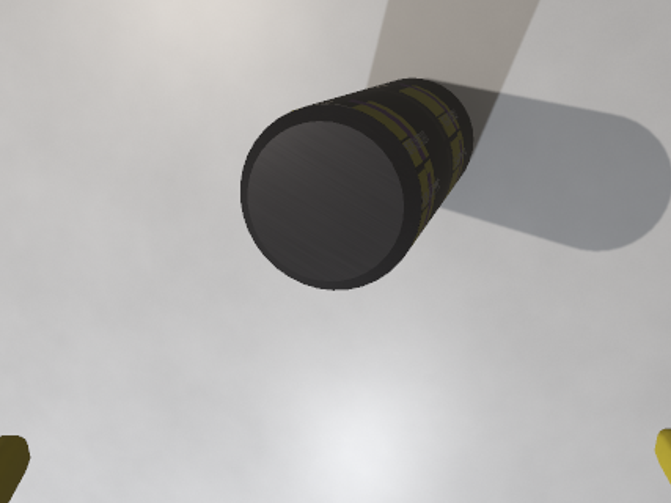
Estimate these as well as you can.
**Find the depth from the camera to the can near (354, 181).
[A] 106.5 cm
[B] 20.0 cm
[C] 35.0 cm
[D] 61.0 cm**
[B] 20.0 cm

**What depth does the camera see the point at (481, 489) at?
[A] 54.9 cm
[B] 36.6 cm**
[B] 36.6 cm

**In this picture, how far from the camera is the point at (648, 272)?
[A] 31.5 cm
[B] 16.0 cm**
[A] 31.5 cm

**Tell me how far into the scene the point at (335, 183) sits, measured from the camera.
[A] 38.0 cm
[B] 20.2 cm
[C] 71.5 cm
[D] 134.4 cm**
[B] 20.2 cm

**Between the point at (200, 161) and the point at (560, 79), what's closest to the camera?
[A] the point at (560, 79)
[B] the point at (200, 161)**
[A] the point at (560, 79)

